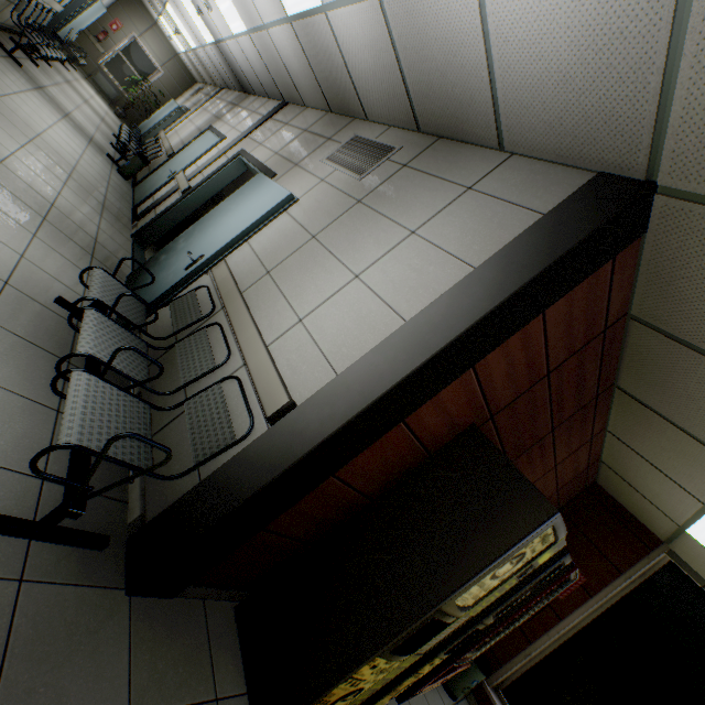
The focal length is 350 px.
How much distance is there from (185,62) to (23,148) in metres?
12.6

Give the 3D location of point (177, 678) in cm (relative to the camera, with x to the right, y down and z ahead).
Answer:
(-84, 156, 169)

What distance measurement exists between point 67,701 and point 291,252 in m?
2.78

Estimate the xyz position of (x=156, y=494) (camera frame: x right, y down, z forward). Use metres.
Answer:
(-1.15, 0.83, 2.08)

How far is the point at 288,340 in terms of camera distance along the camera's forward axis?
2344 millimetres

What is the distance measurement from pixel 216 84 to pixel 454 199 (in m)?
11.9

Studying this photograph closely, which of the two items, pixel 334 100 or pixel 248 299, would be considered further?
pixel 334 100

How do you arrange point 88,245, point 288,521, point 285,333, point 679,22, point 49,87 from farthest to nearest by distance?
point 49,87 > point 88,245 > point 285,333 > point 288,521 > point 679,22

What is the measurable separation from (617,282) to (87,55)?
1844 centimetres

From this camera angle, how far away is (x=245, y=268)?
321cm

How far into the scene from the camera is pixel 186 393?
2516 mm

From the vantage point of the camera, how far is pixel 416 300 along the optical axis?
6.66 ft

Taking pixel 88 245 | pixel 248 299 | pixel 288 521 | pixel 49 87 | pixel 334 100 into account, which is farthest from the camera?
pixel 49 87

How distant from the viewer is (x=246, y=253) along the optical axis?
133 inches

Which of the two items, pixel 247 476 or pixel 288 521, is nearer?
pixel 247 476

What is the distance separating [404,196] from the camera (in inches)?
106

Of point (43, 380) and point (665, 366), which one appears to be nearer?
point (43, 380)

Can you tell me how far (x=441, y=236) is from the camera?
7.39 feet

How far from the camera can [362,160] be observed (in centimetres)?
337

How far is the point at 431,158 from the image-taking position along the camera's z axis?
2854 mm

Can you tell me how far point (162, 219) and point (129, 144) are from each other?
3.93 meters

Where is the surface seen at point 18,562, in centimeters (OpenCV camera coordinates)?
(-138, 87, 145)

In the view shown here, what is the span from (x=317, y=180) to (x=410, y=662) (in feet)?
13.3
